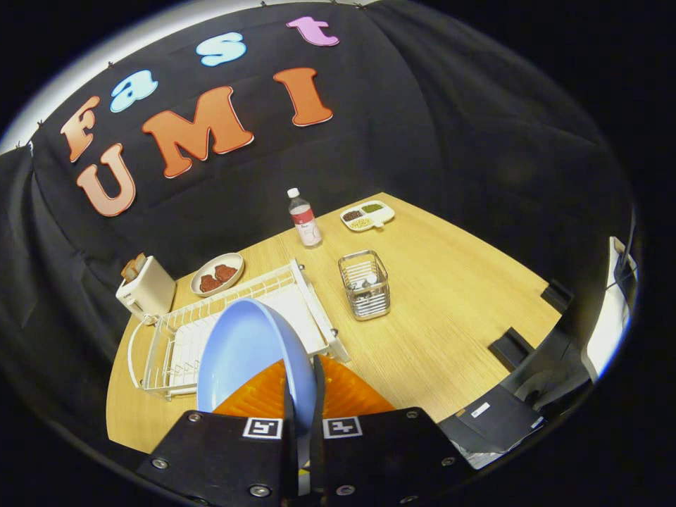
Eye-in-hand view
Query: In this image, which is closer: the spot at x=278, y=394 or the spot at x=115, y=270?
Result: The spot at x=278, y=394.
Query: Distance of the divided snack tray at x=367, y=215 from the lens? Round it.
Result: 0.70 m.
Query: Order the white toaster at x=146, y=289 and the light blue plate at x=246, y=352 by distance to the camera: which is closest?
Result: The light blue plate.
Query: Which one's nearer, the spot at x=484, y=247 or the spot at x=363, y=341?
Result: The spot at x=363, y=341.
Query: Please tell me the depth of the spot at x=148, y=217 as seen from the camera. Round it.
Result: 0.63 m.
